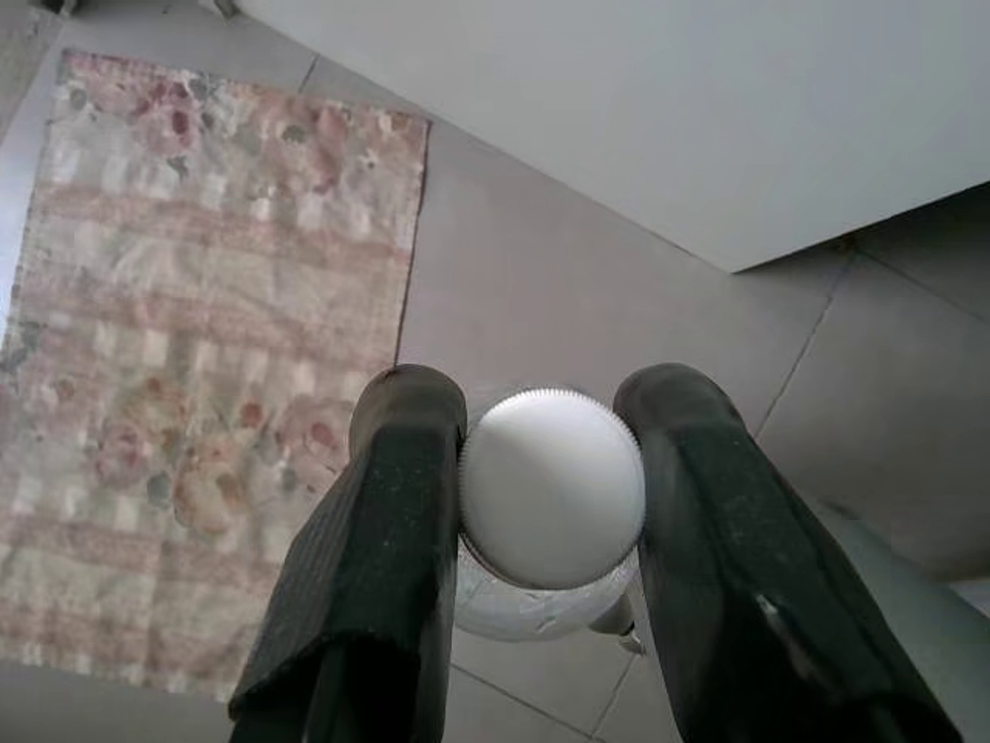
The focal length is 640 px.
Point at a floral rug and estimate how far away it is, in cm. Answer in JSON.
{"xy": [200, 311], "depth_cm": 62.8}
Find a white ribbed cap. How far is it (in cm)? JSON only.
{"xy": [551, 482], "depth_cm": 8.1}
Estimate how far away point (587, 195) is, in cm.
63.8
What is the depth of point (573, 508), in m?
0.080
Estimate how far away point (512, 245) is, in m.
0.638
